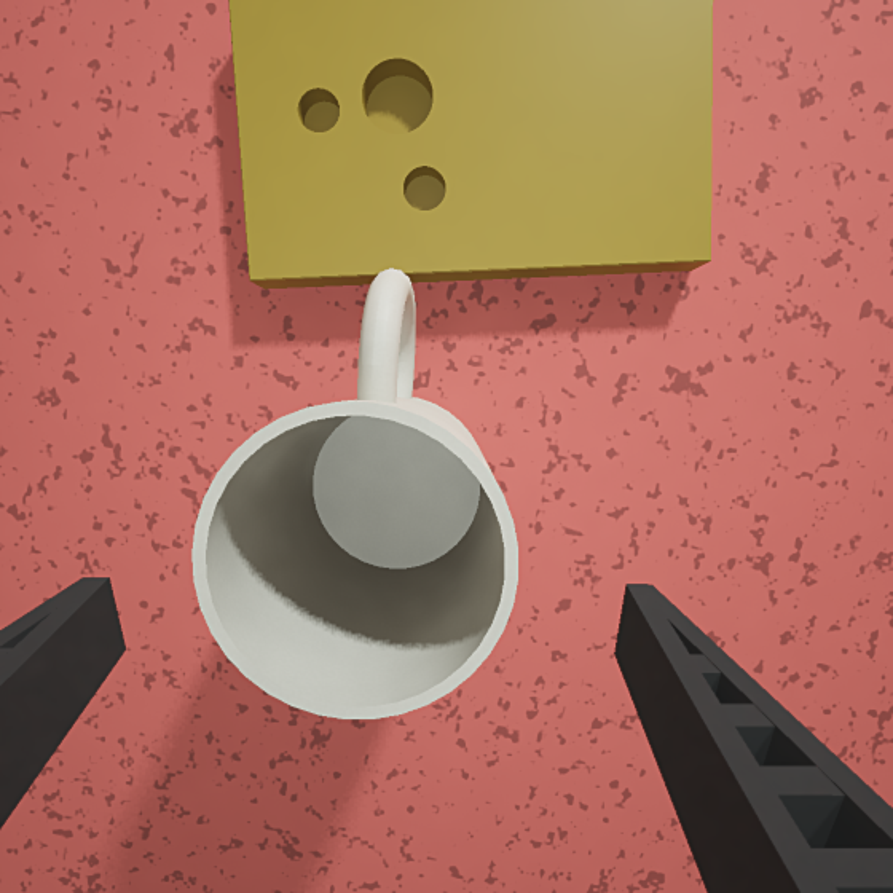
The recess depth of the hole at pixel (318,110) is 1 centimetre.
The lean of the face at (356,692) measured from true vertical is 0 deg.
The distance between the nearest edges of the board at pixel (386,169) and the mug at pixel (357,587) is 2 centimetres.
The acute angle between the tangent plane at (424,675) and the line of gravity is 0 deg.
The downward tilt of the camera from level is 84 deg.
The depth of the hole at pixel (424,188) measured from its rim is 1 centimetre.
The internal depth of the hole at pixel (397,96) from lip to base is 1 centimetre.
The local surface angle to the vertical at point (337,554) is 1 deg.
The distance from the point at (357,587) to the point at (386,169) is 15 centimetres.
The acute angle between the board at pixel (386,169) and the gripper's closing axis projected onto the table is 3 deg.
